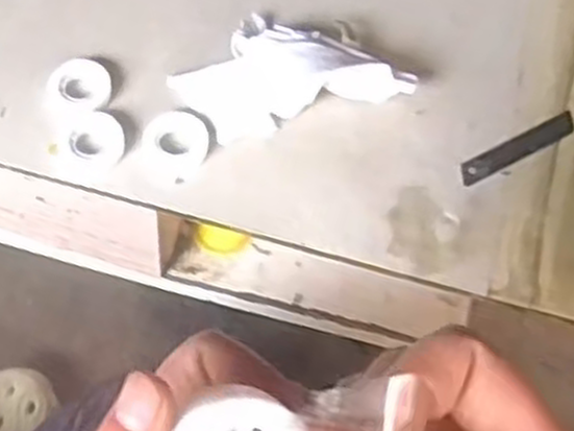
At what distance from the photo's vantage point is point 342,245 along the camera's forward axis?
0.58 metres

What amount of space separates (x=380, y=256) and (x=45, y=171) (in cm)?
24.6

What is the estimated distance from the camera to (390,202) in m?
0.59

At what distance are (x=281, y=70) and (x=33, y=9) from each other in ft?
0.70

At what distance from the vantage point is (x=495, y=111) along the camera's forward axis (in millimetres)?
635

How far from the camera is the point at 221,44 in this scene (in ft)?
2.13

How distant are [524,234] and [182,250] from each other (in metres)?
0.44

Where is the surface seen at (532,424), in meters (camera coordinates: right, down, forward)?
(0.061, 0.053, 0.233)

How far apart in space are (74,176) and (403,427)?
418 millimetres

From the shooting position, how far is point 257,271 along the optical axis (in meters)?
0.93

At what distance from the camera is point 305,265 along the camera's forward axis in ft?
3.04

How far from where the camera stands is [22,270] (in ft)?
3.28

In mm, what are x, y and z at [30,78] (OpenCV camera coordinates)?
(-200, -106, 620)

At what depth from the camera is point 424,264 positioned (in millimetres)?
582

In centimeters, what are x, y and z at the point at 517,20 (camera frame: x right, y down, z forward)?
(17.3, -15.1, 67.2)

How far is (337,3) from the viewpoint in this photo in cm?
67.4
